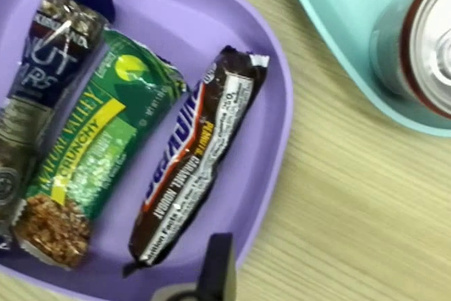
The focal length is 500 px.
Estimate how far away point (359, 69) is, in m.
0.257
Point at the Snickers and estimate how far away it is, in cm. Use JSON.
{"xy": [196, 159], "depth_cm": 26.2}
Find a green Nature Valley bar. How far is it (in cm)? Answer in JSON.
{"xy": [97, 148], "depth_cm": 26.2}
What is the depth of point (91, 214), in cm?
27.2
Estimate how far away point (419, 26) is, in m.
0.175
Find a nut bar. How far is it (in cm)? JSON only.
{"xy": [16, 116], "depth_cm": 25.8}
